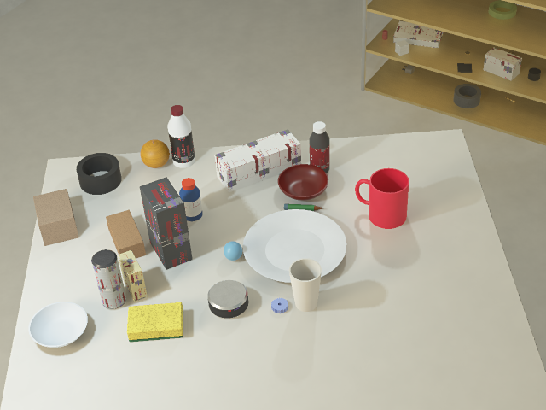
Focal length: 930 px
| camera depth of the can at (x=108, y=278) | 1.91 meters. |
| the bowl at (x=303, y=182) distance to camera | 2.25 meters. |
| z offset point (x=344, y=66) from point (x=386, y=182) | 1.99 meters. |
